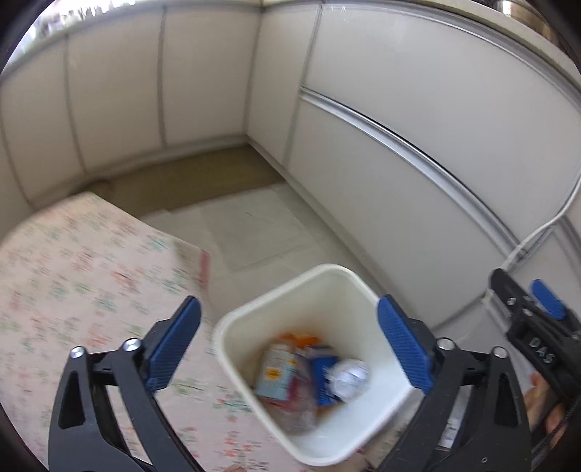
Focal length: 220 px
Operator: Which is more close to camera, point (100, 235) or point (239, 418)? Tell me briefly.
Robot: Point (239, 418) is in front.
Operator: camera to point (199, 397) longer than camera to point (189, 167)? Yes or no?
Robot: No
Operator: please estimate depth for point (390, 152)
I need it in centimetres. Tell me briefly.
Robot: About 43.2 centimeters from the camera.
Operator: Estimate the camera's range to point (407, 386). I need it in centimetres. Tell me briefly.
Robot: It's 21.2 centimeters away.
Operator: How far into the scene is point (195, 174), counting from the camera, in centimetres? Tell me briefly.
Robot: Point (195, 174) sits about 85.3 centimeters away.
